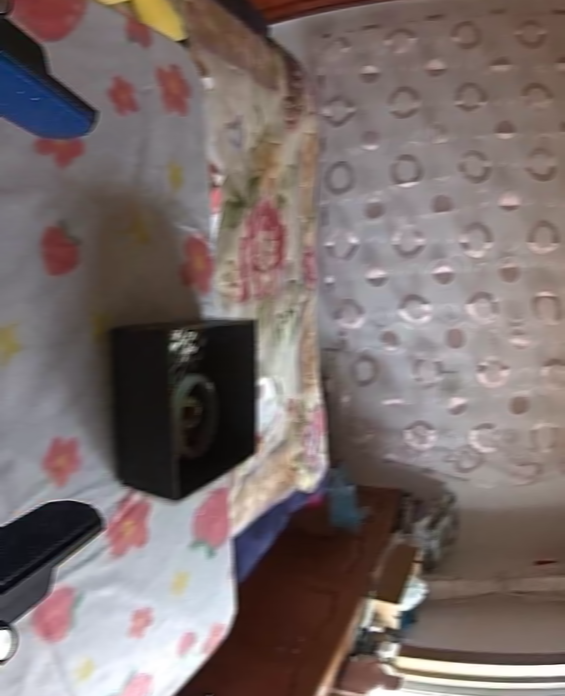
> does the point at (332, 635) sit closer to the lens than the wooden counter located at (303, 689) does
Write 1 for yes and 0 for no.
0
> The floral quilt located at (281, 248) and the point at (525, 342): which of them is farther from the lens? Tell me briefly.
the point at (525, 342)
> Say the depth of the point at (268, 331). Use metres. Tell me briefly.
It's about 1.19 m away.
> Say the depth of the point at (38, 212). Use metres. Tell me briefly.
Estimated at 0.25 m.
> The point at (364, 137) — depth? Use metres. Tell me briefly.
Maybe 1.94 m.
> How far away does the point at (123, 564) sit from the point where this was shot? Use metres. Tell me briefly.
The point at (123, 564) sits about 0.33 m away.
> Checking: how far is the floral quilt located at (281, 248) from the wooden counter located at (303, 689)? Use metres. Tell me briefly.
Just about 1.40 m.
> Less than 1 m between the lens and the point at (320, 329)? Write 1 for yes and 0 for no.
0
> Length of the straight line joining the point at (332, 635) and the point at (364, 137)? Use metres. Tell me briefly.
roughly 2.10 m
